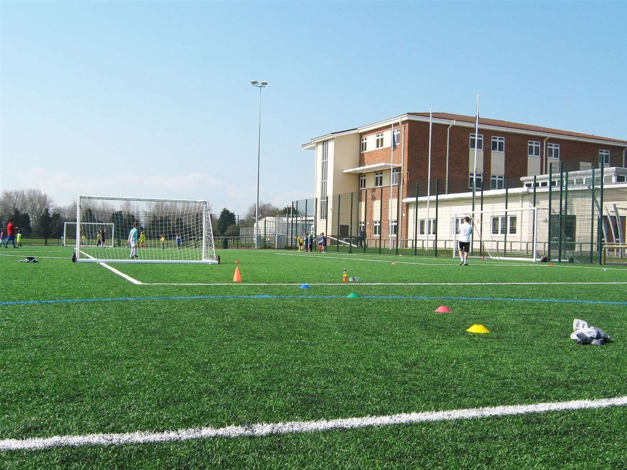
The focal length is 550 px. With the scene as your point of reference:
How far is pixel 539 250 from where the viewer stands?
88.7ft

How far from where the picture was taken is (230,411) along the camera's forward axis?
2.93 meters

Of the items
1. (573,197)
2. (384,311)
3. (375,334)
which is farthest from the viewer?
(573,197)

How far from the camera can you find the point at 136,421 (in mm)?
2754

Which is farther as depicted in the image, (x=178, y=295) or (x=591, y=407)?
(x=178, y=295)

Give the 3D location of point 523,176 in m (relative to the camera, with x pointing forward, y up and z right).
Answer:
(46.62, 4.93, 17.63)

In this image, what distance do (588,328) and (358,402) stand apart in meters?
2.88

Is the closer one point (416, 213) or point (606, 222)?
point (606, 222)

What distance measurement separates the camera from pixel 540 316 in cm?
650

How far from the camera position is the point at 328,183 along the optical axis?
50031 mm

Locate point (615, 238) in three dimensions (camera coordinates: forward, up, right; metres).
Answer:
(22.86, -0.13, 12.47)

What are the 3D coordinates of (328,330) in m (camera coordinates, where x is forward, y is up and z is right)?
(5.29, -0.92, 0.14)

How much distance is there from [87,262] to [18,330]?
42.0ft

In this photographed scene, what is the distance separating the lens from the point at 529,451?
8.20 ft

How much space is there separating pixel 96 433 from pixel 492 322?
14.7ft

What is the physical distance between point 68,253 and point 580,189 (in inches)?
859

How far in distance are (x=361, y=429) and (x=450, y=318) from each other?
367 cm

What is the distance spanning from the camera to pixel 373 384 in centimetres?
347

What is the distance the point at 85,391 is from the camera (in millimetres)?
3213

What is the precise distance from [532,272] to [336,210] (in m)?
33.0

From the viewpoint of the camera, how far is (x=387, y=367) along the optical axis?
390cm

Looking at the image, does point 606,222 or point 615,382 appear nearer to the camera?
point 615,382

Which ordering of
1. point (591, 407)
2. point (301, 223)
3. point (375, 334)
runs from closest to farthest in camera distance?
point (591, 407) < point (375, 334) < point (301, 223)
